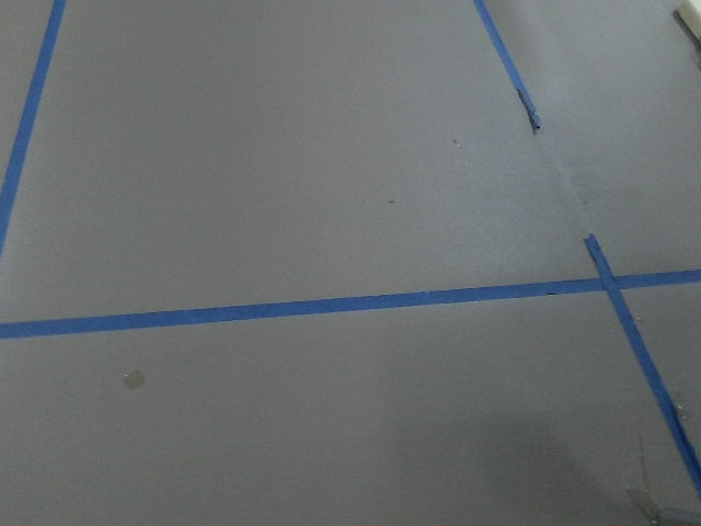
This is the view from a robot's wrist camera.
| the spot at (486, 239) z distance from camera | 37 centimetres |
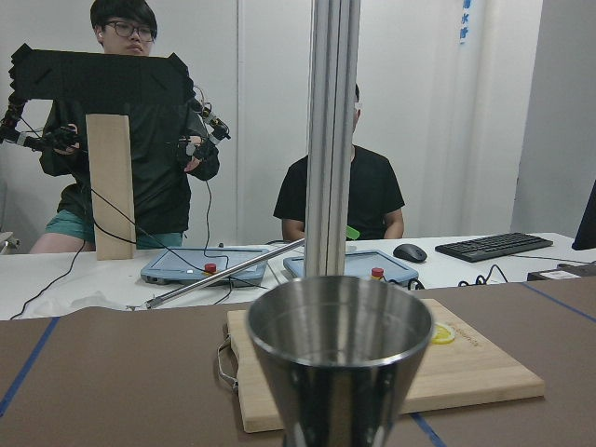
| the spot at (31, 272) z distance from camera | 110 centimetres |
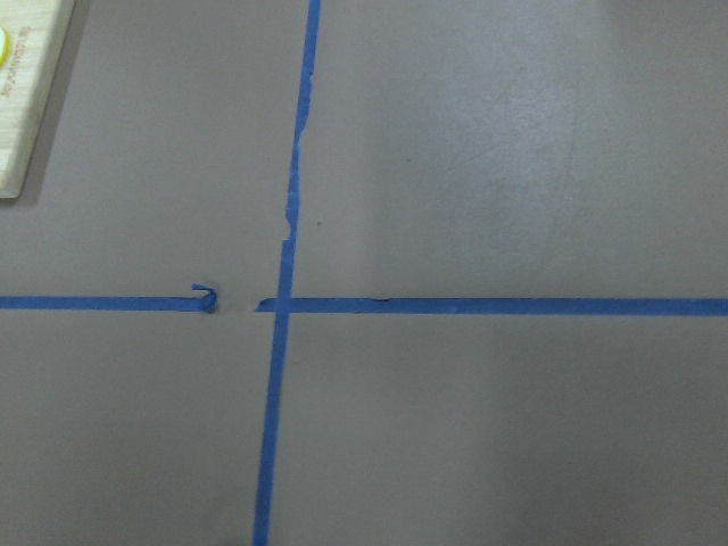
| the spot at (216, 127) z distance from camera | 40 centimetres |
